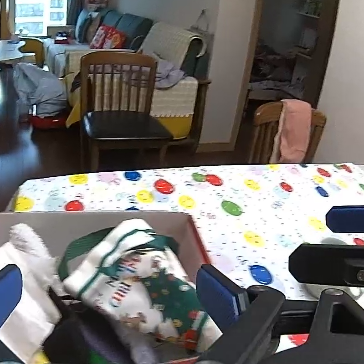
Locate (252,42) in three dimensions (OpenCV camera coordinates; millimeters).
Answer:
(542, -982, 2267)

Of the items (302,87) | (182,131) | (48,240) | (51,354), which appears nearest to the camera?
(51,354)

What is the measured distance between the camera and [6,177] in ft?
6.036

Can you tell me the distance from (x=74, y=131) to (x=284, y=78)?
94.42 inches

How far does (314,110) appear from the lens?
4.591 feet

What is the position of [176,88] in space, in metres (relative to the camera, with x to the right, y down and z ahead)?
(-0.024, -0.570, 2.049)

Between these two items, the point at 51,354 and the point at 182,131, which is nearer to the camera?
the point at 51,354

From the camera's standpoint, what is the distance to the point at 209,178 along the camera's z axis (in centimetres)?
75.5

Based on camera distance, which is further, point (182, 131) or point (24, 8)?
point (24, 8)

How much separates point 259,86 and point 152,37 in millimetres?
1416

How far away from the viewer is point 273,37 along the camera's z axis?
12.550ft

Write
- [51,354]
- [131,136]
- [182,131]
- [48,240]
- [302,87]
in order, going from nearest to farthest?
[51,354] < [48,240] < [131,136] < [182,131] < [302,87]

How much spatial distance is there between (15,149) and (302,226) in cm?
205.2

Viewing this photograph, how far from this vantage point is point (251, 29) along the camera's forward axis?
221.5 cm

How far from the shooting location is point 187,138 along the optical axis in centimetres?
230.0

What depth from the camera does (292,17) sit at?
11.279 feet

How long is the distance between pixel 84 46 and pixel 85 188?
320.8 cm

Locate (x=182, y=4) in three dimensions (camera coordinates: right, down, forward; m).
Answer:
(0.060, -1.393, 2.447)

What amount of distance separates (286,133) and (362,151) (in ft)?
1.111

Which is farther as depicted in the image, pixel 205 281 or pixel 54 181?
pixel 54 181

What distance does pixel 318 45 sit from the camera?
105.59 inches

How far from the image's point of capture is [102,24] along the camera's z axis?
3.543 m

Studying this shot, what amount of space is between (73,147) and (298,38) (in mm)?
2740
